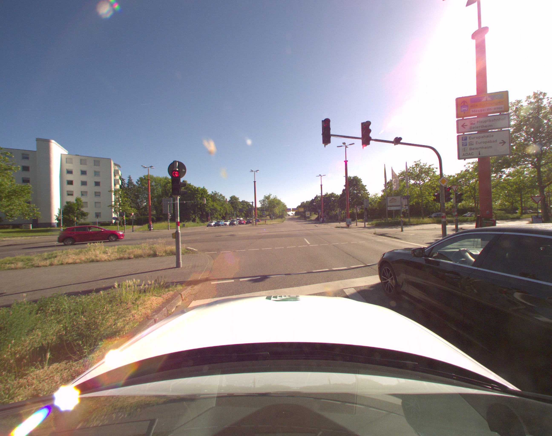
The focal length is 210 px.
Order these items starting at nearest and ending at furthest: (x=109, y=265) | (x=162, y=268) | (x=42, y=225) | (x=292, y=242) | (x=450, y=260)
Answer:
(x=450, y=260) → (x=162, y=268) → (x=109, y=265) → (x=292, y=242) → (x=42, y=225)

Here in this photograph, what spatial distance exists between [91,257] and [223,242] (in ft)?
21.5

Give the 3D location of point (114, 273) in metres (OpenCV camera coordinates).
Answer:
(-5.05, 1.70, 6.32)

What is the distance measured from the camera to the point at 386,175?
114 ft

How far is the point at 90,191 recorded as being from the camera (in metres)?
54.8

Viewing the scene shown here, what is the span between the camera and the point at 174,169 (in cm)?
664

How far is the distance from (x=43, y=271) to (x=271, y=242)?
9.70 metres

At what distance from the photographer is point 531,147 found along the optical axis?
70.6 feet

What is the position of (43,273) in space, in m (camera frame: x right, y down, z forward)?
(-7.71, 1.81, 6.72)

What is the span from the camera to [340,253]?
8996mm

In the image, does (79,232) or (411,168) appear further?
(411,168)

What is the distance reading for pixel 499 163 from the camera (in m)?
23.3

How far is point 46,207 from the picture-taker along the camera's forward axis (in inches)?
1874

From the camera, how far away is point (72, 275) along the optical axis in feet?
20.1

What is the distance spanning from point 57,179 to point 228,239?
61.2 m

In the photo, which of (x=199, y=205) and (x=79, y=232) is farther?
(x=199, y=205)

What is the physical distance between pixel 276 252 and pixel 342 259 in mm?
3194

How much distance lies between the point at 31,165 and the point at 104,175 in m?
13.5

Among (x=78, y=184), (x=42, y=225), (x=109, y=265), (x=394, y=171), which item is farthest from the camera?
(x=78, y=184)

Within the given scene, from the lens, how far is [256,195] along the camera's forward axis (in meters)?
48.4

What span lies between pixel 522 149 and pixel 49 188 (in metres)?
83.5

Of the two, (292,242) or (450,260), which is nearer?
(450,260)

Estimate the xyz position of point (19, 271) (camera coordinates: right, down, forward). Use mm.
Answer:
(-9075, 1869, 7195)
